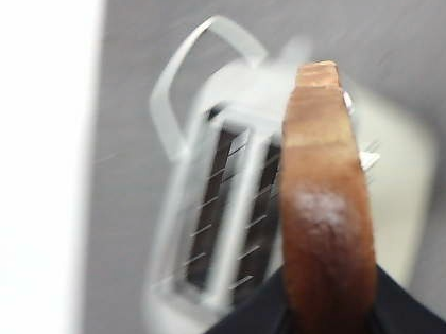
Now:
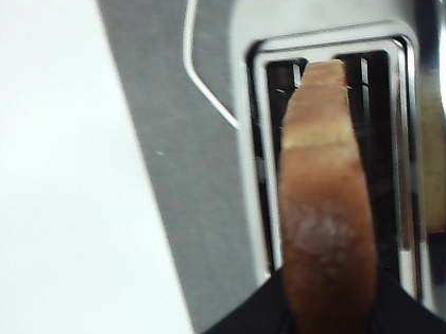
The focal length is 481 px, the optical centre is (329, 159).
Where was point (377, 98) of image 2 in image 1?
hidden
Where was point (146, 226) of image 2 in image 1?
[58, 221]
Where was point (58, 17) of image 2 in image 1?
[62, 16]
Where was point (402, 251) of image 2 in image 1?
hidden
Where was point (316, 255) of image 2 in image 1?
moved
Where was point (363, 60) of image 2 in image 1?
hidden
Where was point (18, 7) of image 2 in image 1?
out of view
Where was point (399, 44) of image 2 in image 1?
hidden
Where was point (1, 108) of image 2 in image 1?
out of view
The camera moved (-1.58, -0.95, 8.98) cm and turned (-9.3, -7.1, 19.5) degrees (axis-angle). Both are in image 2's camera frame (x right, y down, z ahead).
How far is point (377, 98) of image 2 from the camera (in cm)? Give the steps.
Same point in image 1: hidden, so can't triangulate
Depth ≈ 25.1 cm
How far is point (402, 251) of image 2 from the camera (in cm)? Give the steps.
Same point in image 1: hidden, so can't triangulate
Depth ≈ 25.7 cm
